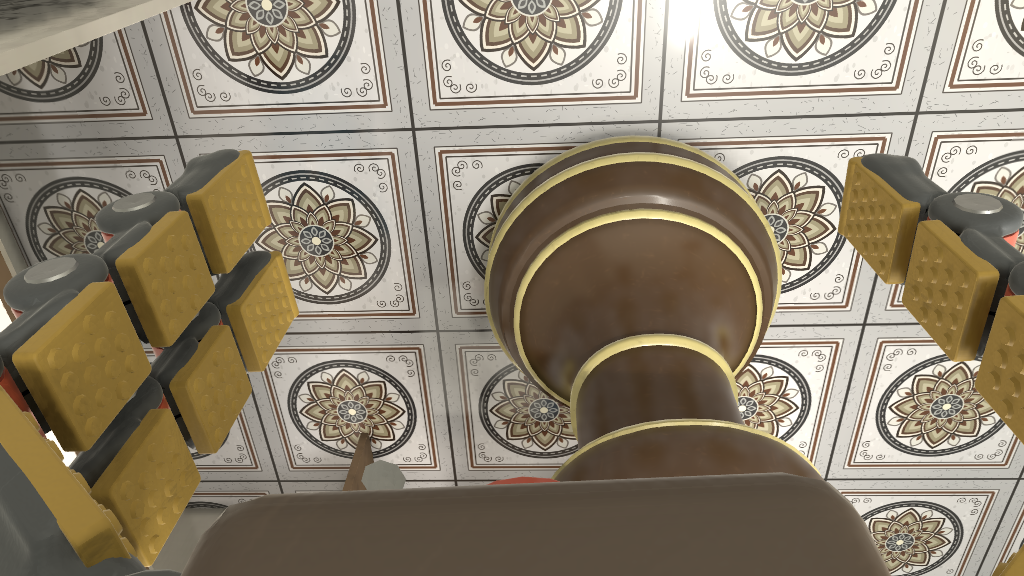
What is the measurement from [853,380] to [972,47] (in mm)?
702

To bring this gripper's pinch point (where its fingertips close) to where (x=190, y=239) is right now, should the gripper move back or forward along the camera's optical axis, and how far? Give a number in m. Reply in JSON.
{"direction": "back", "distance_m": 0.035}

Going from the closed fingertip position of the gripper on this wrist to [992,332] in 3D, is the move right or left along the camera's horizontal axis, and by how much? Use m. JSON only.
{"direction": "right", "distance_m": 0.065}

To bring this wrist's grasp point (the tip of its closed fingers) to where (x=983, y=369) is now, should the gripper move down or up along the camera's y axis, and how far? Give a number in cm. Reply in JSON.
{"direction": "down", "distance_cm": 3.0}

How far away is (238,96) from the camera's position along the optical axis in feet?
4.193

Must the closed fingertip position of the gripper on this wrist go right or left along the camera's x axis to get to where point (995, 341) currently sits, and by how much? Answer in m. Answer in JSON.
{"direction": "right", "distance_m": 0.065}

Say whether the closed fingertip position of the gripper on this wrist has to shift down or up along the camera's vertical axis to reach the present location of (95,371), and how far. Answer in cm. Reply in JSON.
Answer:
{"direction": "down", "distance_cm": 3.0}

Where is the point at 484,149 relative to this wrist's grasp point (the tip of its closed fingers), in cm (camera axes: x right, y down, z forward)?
(-6.0, -23.8, 114.3)

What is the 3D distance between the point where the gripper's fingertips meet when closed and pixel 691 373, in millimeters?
804

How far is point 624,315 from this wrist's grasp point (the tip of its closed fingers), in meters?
0.896

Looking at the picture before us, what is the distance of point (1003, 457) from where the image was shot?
164.2 cm

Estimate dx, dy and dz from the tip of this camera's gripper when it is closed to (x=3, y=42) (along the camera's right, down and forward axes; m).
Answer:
(-0.508, -0.224, 0.531)

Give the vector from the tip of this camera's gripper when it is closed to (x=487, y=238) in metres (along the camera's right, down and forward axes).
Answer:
(-0.058, -0.080, 1.237)

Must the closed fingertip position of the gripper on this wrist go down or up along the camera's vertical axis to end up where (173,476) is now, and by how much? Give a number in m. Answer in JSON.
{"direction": "down", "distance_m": 0.051}

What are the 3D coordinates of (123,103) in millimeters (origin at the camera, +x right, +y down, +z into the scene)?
(-707, -336, 1293)

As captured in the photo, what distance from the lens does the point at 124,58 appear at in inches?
49.26

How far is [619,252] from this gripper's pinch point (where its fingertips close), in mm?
974

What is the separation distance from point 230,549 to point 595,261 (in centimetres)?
111.5

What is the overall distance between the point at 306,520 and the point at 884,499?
78.26 inches

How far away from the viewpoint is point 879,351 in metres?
1.505
